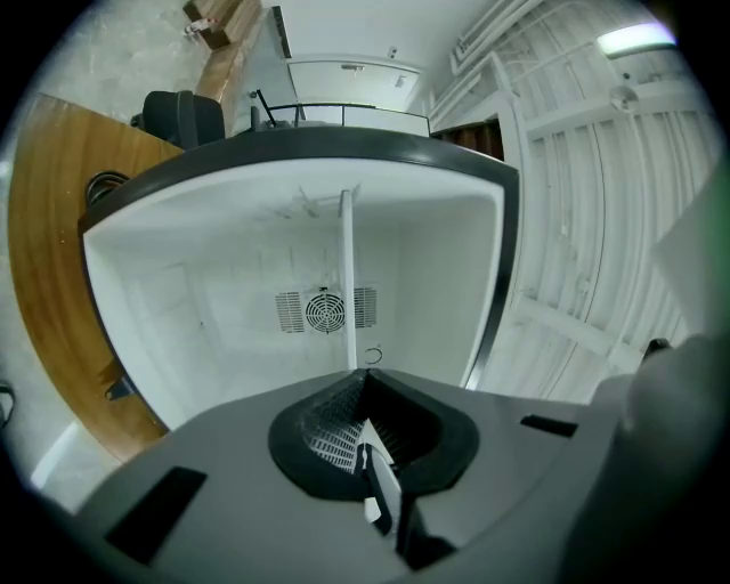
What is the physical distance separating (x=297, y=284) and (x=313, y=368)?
0.644 feet

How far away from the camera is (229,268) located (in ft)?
0.86

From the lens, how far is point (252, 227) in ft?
0.82

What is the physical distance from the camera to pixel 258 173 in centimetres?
7.8

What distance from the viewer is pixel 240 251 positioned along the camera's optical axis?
25.8cm

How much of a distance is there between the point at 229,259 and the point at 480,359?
0.39 m

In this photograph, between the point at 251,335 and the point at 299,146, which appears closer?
the point at 299,146

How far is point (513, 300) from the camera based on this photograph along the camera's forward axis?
129.9cm

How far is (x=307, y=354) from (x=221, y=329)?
7.48 inches

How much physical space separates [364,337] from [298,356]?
0.486ft

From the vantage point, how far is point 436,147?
0.08 metres

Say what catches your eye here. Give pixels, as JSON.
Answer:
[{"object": "open fridge", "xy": [205, 330]}]

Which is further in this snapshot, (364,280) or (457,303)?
(364,280)

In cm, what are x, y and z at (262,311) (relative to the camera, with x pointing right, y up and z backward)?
(-19.8, -4.1, -29.8)

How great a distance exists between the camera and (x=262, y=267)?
0.898ft

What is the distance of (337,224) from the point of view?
273 mm

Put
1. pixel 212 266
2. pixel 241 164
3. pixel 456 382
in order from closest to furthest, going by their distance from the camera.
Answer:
pixel 241 164 < pixel 456 382 < pixel 212 266

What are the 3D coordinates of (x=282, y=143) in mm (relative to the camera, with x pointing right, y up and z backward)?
(-47, 82, -72)
